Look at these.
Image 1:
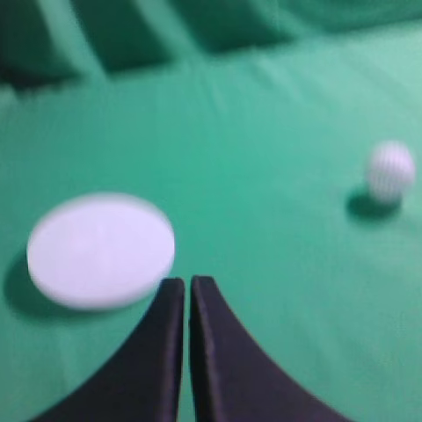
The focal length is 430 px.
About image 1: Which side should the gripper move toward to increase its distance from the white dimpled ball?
left
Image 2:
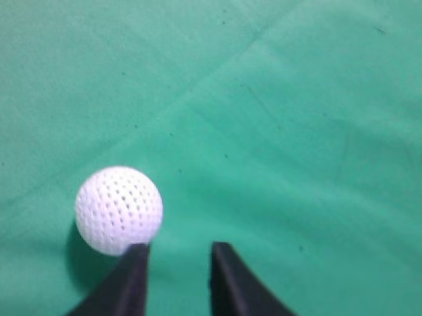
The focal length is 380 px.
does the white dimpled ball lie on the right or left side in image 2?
left
